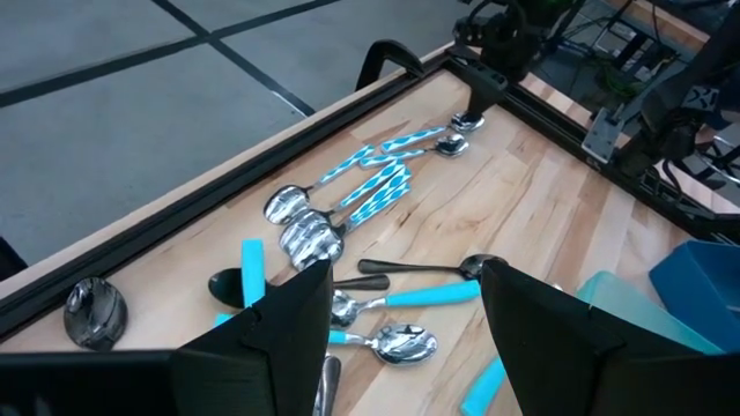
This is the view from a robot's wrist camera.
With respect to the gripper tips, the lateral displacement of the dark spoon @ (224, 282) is 13.8 centimetres to the left.
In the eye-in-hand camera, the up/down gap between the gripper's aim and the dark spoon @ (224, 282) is 11.0 centimetres down.
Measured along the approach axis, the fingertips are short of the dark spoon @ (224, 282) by 18.1 centimetres.
